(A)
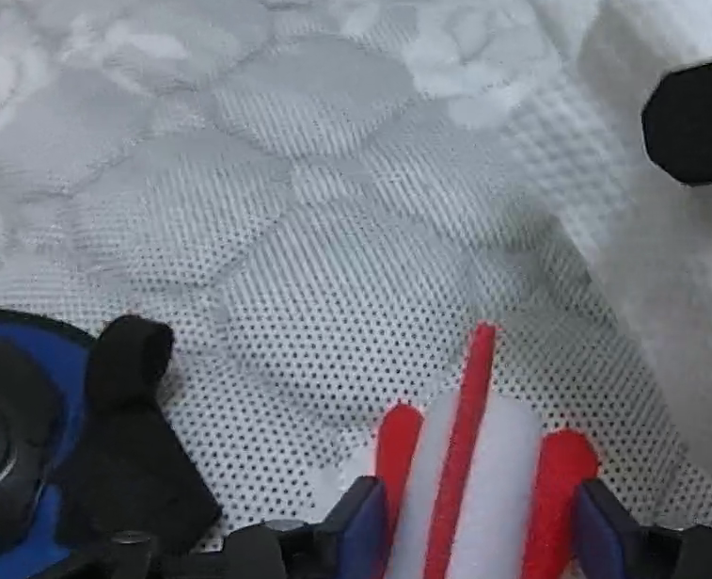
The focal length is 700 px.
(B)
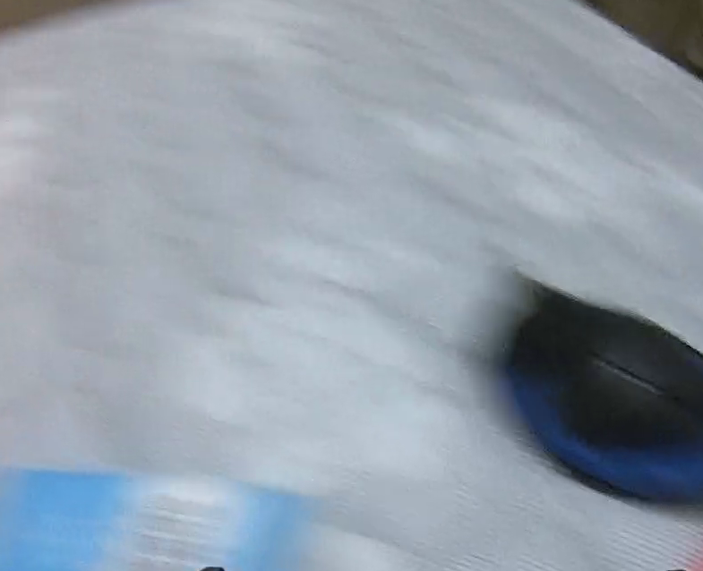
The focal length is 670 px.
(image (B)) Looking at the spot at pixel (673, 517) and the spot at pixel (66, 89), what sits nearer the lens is the spot at pixel (673, 517).
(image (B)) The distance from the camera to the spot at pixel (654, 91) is 500 mm.
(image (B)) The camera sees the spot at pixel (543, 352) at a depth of 268 mm.
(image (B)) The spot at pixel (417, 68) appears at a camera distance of 491 mm.
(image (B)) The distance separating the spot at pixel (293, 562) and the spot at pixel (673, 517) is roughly 150 mm.
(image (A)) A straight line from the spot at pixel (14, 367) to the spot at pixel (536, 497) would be 138 mm long.
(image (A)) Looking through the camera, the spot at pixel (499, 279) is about 214 mm away.
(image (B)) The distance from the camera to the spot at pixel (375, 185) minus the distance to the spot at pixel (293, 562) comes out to 158 mm.
